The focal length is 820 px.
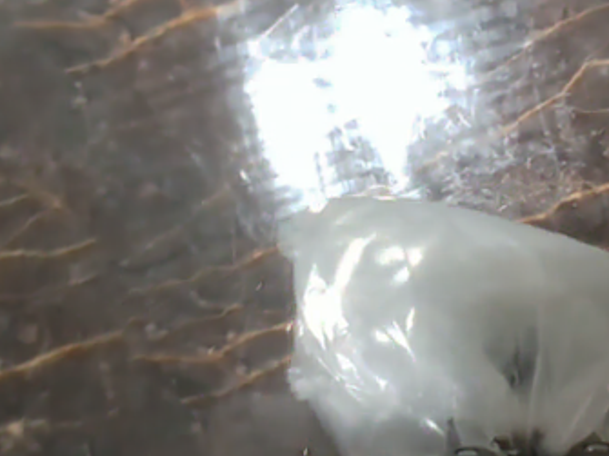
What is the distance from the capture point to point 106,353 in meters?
0.36

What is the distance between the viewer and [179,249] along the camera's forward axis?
0.35 metres

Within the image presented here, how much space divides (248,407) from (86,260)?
0.305 ft

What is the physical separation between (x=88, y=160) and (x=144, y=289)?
0.06 m

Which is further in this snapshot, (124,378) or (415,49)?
(124,378)

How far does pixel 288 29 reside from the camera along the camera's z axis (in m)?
0.34

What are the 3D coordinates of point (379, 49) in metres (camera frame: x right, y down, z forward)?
(0.030, -0.072, 0.335)

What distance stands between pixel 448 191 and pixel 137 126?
0.13 m

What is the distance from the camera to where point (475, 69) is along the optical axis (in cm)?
33.0

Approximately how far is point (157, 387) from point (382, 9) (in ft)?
0.61

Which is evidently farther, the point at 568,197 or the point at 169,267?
the point at 169,267

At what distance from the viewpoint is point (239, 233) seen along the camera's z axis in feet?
1.14

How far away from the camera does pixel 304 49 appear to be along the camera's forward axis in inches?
13.32

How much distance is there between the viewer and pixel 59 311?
36.0 cm

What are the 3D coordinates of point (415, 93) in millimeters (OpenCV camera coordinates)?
(45, -55, 334)

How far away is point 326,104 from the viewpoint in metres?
0.34

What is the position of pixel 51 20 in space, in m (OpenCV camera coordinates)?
(-0.103, -0.085, 0.351)

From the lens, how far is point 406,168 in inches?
13.27

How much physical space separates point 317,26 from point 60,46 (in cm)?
10.7

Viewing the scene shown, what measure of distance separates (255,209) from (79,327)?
0.302 ft

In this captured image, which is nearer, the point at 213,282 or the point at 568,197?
the point at 568,197
